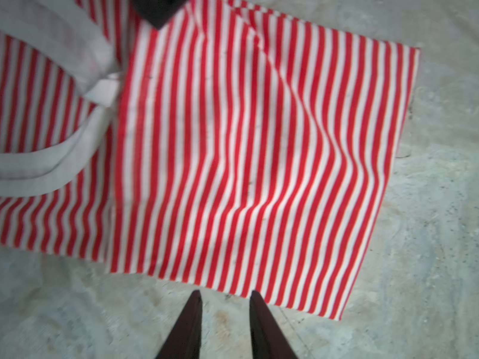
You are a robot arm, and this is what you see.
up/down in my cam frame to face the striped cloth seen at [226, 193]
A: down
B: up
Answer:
B
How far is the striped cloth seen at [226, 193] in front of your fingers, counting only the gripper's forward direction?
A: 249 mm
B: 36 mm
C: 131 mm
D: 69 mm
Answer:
D
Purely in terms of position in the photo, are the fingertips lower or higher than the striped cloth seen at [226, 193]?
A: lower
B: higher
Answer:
A
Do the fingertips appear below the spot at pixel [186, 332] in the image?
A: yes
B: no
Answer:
B
